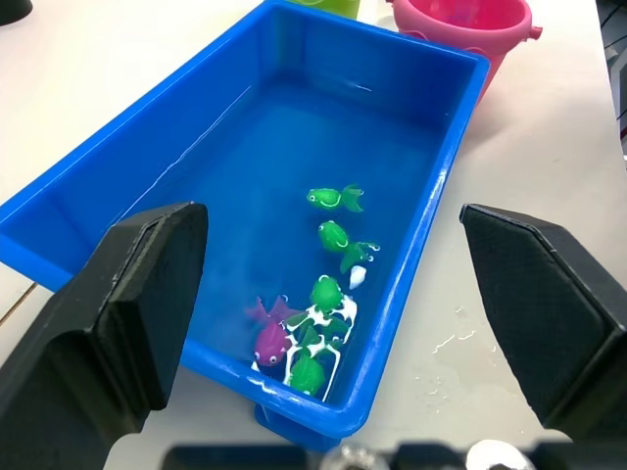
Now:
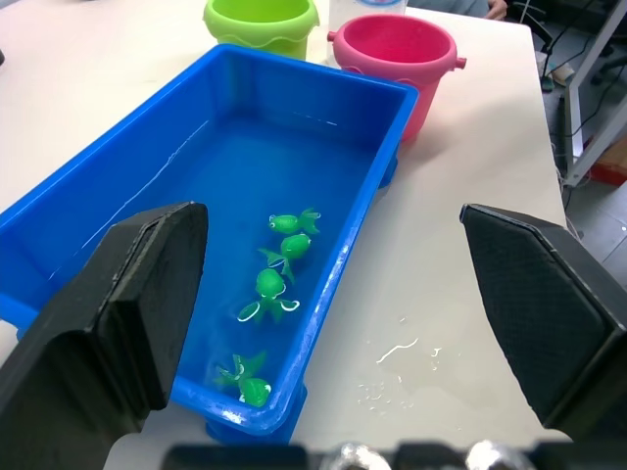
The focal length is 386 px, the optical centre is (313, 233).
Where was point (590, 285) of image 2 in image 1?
on the gripper
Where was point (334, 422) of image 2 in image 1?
[388, 415]
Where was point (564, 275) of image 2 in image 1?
on the gripper
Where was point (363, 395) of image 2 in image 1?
[419, 388]
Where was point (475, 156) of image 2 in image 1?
[536, 138]
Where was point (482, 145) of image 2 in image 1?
[544, 126]
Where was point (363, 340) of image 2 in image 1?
[419, 330]
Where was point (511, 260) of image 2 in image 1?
on the gripper
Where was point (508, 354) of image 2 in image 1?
on the gripper
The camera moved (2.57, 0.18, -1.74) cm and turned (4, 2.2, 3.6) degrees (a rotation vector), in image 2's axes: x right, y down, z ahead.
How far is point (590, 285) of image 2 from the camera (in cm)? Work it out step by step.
Same point in image 1: it moves with the camera, so can't triangulate
Estimated depth ≈ 6.0 cm
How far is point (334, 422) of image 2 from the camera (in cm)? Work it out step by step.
Same point in image 1: (388, 415)
Lens distortion: small
Corrected for the turn = (388, 415) rotated by (-4, -2.2, -3.6) degrees = (388, 443)
Shift in x = 388 − 334 = 54 px
Pixels from centre = 388 − 313 = 75 px
Depth = (focal length × move right − pixels from centre × move ahead) ÷ shift = (386 × 2.57 − 75 × (-1.74)) ÷ 54 = (992.02 − (-130.5)) ÷ 54 = 1122.52 ÷ 54 = 20.8 cm
